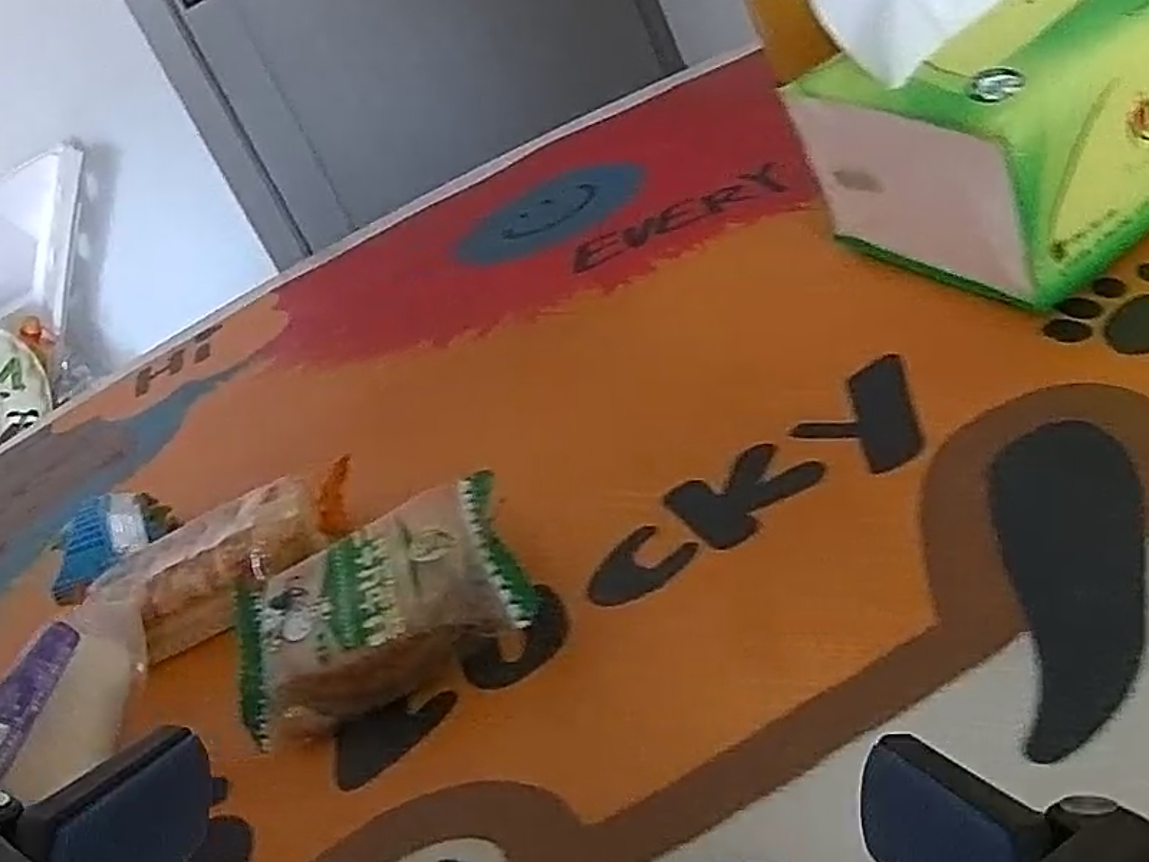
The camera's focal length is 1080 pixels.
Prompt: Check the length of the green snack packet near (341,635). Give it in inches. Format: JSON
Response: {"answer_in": 3.0}

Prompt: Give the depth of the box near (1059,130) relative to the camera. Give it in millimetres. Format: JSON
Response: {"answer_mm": 243}

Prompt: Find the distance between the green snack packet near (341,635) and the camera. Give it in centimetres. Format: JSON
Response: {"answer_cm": 25.6}

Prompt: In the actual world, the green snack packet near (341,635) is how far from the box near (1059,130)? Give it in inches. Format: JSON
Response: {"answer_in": 8.8}

